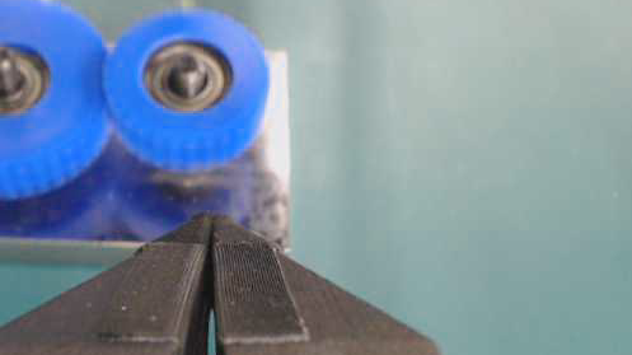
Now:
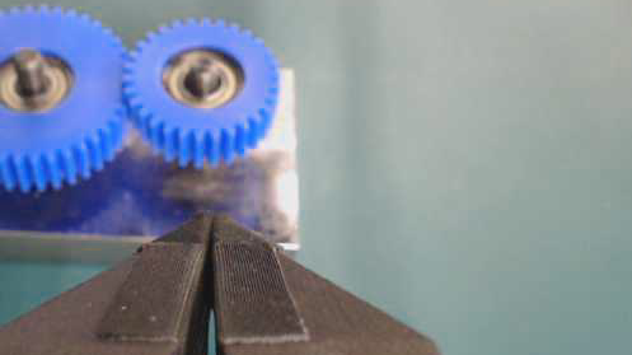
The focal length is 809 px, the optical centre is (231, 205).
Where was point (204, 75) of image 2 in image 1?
[189, 74]
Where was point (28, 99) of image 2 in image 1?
[2, 100]
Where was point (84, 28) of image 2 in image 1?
[61, 18]
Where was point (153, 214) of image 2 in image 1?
[137, 216]
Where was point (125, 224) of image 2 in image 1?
[107, 227]
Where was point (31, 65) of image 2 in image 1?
[3, 64]
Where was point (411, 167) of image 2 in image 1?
[407, 158]
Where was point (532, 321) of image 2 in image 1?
[530, 323]
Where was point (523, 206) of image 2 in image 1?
[523, 200]
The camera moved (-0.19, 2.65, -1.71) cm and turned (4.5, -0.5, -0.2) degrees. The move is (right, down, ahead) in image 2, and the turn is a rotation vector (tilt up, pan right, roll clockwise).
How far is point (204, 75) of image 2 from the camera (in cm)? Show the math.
Same point in image 1: (189, 74)
Lens distortion: small
With the camera's turn undone = (189, 74) rotated by (-4.5, 0.5, 0.2) degrees = (197, 138)
Disparity in y = 138 - 75 = 63 px
Pixels from centre = 138 - 205 = -67 px
Depth = (focal length · move down - pixels from centre · move ahead) / disparity = (809 · 2.65 - (-67) · (-1.71)) / 63 = (2143.85 - 114.57) / 63 = 2029.28 / 63 = 32.2 cm
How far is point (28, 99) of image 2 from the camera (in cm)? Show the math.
Same point in image 1: (2, 100)
Lens distortion: small
With the camera's turn undone = (2, 100) rotated by (-4.5, 0.5, 0.2) degrees = (11, 163)
Disparity in y = 163 - 99 = 64 px
Pixels from centre = 163 - 205 = -42 px
Depth = (focal length · move down - pixels from centre · move ahead) / disparity = (809 · 2.65 - (-42) · (-1.71)) / 64 = (2143.85 - 71.82) / 64 = 2072.03 / 64 = 32.4 cm
